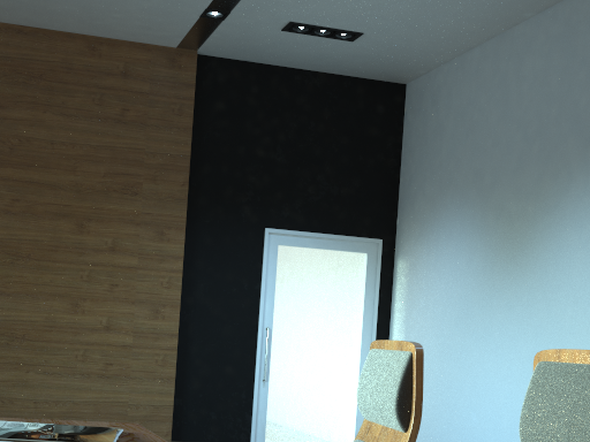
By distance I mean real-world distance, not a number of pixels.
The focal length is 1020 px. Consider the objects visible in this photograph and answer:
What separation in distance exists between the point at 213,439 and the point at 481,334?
276 cm

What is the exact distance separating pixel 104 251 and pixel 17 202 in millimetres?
866

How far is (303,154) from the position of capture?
993 centimetres

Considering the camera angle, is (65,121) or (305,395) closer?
(65,121)

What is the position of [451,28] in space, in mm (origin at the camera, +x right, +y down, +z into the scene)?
(1252, -1538, 8514)

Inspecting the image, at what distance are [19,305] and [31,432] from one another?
21.3 feet

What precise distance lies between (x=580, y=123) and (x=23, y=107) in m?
4.71

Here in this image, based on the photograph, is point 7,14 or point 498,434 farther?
point 7,14

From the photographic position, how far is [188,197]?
31.3ft

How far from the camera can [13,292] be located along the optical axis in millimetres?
8867

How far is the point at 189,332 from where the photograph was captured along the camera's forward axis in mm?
9424

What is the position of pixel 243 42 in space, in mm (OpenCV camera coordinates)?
(-457, -1567, 9232)

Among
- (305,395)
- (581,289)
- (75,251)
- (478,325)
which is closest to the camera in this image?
(581,289)

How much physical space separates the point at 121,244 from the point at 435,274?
2835 millimetres

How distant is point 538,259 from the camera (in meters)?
7.60

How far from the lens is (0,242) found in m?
8.87

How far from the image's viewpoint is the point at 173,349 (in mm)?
9258

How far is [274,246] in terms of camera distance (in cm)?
976

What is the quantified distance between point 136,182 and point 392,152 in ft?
8.47

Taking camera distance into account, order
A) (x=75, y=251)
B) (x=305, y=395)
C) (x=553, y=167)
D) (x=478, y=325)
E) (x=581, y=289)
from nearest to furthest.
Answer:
1. (x=581, y=289)
2. (x=553, y=167)
3. (x=478, y=325)
4. (x=75, y=251)
5. (x=305, y=395)

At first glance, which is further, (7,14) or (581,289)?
(7,14)

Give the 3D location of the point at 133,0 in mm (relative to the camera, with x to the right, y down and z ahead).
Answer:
(-1285, -1734, 8286)

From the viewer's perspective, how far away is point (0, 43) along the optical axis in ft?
29.7
